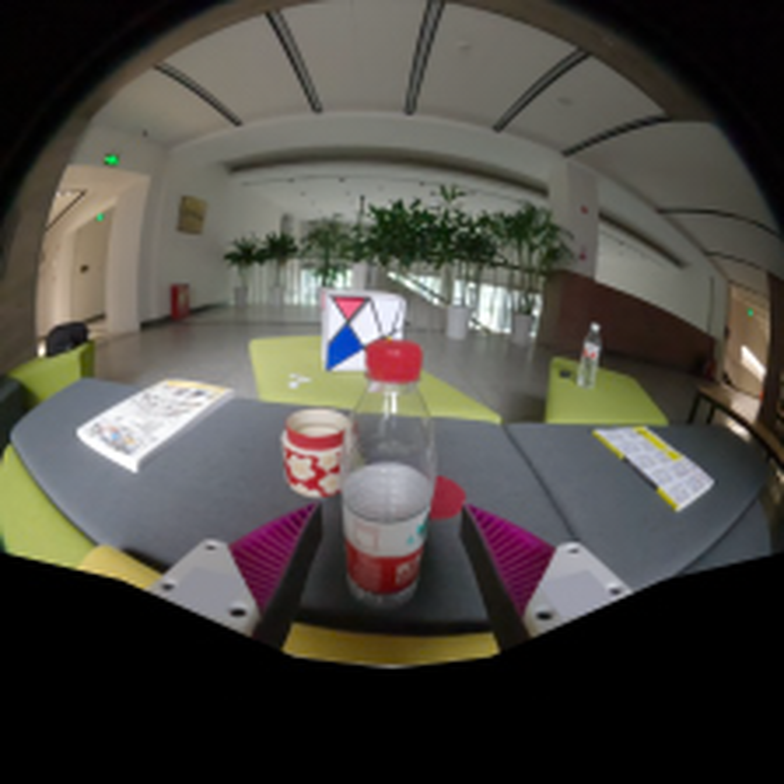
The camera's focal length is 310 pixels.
A gripper closing on the small bottle at (386, 463) needs an opening of about 0.060 m.
The small bottle at (386, 463) has a depth from the camera of 0.176 m.
